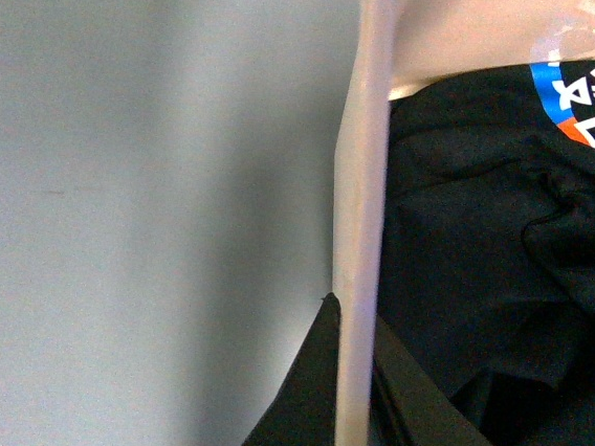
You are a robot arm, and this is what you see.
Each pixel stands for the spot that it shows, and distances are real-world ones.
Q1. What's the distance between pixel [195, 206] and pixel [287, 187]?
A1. 3.0 inches

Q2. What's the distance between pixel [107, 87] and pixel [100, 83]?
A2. 0.3 inches

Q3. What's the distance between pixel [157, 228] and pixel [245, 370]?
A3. 5.3 inches

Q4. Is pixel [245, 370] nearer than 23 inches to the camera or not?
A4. yes

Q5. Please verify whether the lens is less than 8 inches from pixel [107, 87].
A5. no

